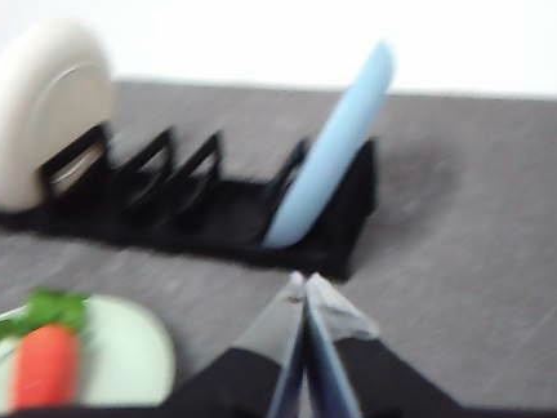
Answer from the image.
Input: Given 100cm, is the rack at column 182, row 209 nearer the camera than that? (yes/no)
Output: yes
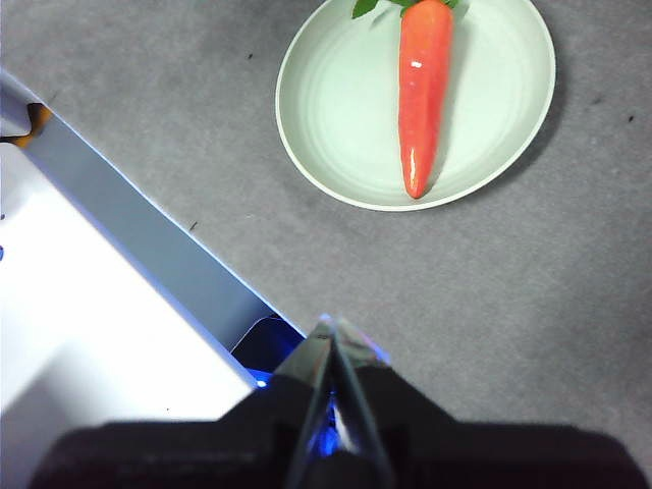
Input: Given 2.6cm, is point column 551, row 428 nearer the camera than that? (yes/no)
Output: no
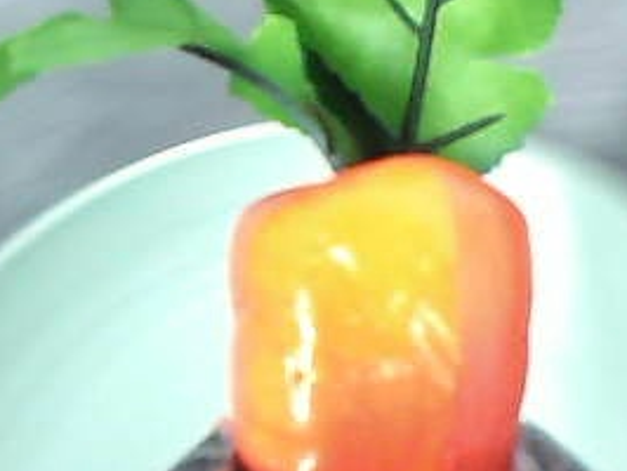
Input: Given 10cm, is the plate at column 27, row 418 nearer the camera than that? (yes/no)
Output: no
